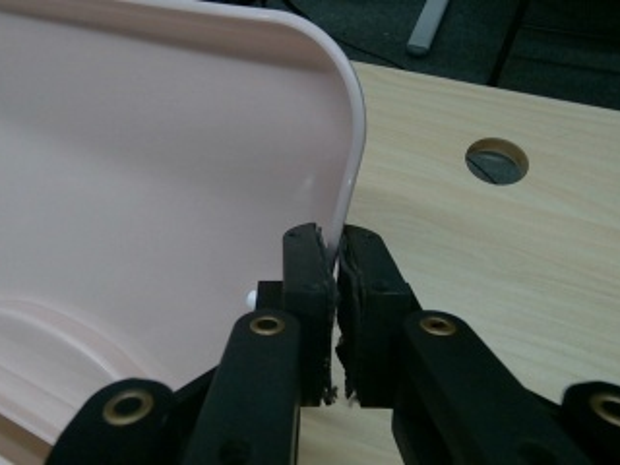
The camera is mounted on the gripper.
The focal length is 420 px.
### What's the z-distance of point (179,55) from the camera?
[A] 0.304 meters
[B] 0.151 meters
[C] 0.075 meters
[B]

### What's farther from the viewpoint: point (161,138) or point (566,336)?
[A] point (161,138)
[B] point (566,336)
[B]

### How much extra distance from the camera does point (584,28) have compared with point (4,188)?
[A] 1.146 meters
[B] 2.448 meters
[A]

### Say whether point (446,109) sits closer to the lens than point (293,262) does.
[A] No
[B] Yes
[A]

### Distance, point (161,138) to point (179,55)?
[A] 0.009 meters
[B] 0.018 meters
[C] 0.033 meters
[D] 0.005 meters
[C]

